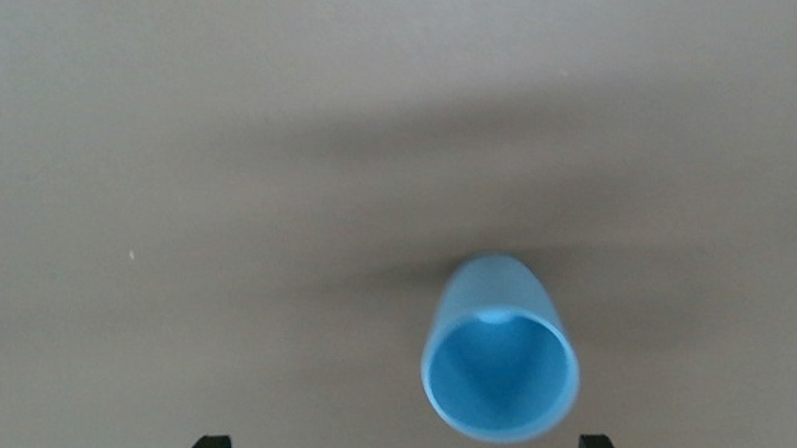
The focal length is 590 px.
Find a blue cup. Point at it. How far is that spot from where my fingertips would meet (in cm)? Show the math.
Where the fingertips would meet: pixel (407, 447), depth ≈ 16.4 cm
Blue cup: pixel (501, 371), depth ≈ 37.3 cm
Forward = object depth − fingertip depth = 37.3 − 16.4 = 20.9 cm
Right of the fingertips ≈ 4.7 cm
Down from the fingertips ≈ 3.0 cm
Distance = √(forward² + right² + down²) = √(20.9² + 4.7² + 3.0²) = 21.6 cm
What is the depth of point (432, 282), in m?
0.394
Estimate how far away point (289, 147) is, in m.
0.363
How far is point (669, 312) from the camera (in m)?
0.395
